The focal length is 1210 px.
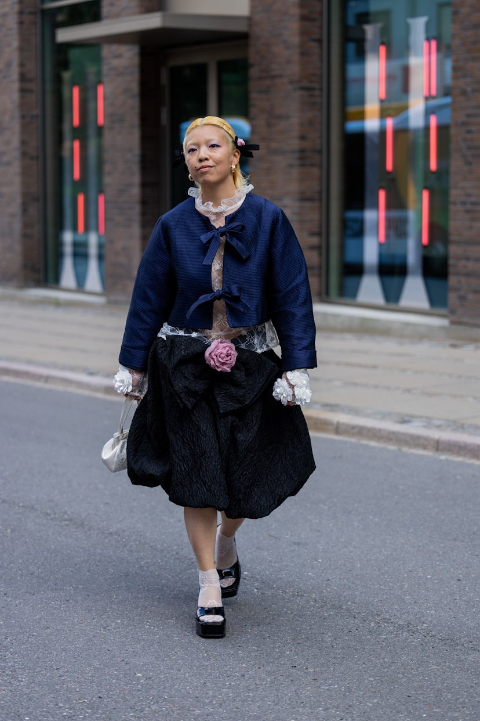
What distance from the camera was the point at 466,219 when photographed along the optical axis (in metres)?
12.9

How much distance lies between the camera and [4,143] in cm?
2014

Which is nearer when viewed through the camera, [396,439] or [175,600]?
[175,600]

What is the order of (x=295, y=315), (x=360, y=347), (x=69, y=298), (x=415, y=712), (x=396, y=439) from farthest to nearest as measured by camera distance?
(x=69, y=298) > (x=360, y=347) > (x=396, y=439) > (x=295, y=315) > (x=415, y=712)

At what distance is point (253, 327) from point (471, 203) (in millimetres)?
8650

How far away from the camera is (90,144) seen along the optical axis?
61.6 feet

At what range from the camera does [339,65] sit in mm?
14750

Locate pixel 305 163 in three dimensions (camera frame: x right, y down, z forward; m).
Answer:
(0.80, -2.40, 14.86)

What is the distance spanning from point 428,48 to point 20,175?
8.31 m

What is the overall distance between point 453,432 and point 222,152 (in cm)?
413

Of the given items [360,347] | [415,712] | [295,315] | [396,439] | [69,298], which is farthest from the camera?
[69,298]

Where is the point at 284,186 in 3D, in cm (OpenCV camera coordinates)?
(55, -216, 1501)

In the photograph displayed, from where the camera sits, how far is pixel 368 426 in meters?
8.56

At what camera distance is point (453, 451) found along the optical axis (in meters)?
8.04

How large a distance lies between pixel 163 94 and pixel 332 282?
4.19 m

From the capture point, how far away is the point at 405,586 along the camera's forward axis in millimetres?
5266

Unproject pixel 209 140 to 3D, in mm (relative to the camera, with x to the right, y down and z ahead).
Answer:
(-115, -828, 4566)

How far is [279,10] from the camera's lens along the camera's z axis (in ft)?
48.7

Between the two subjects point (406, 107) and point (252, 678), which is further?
point (406, 107)

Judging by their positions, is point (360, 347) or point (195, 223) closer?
point (195, 223)

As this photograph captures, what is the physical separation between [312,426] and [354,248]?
630 centimetres

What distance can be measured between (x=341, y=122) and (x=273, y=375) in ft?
35.2

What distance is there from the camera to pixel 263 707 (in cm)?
396
